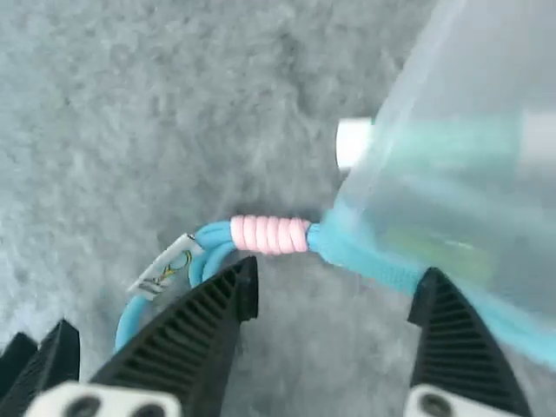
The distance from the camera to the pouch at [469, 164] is 14.4 centimetres.
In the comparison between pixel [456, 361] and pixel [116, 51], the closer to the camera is pixel [456, 361].
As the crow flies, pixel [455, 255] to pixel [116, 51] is 18.5 centimetres.
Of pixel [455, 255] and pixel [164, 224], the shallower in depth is pixel [455, 255].
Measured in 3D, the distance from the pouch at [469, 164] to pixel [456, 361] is 8.1 centimetres.
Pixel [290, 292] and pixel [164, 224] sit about 7.2 centimetres from each other.
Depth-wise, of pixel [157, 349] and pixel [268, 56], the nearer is pixel [157, 349].
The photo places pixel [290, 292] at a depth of 17.1 centimetres.
